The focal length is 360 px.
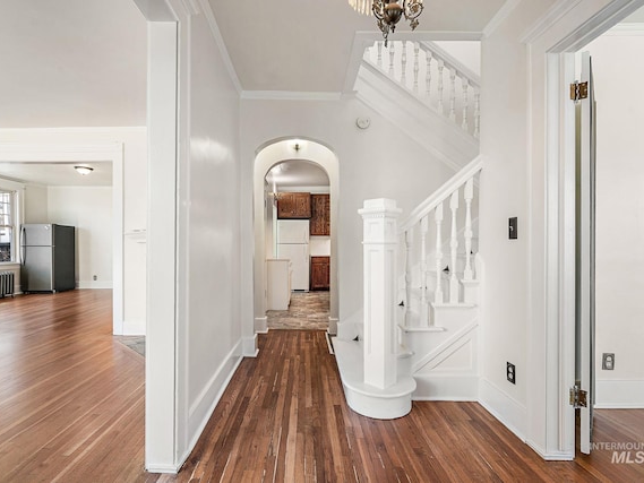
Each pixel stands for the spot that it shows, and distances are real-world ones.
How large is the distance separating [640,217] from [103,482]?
3.42 meters

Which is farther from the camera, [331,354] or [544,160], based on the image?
[331,354]

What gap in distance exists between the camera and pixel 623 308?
8.00 feet

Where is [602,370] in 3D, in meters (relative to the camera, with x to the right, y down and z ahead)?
(1.85, 0.85, 2.44)

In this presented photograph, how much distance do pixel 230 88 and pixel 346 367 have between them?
246cm

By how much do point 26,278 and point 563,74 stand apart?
958cm

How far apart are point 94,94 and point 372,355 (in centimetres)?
346

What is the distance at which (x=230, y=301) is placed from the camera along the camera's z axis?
2965 mm

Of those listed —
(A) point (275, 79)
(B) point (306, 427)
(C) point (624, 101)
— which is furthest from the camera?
(A) point (275, 79)

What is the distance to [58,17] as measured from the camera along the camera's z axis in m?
2.19

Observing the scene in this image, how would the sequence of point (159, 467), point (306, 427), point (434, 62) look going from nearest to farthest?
point (159, 467) → point (306, 427) → point (434, 62)

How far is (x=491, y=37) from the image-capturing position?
2429 millimetres

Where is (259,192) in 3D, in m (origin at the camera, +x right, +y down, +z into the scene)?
(-0.83, -0.64, 4.69)

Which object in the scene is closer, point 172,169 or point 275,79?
point 172,169

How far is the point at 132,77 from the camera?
308 cm

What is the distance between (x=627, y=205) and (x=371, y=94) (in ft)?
7.41

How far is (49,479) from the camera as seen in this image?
5.21 ft

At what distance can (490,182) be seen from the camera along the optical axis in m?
2.40

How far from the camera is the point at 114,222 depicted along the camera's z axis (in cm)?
435

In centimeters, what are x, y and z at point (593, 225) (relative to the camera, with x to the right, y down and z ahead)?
(138, -8, 188)

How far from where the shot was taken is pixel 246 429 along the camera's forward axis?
80.5 inches

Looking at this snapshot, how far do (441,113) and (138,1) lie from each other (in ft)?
9.12
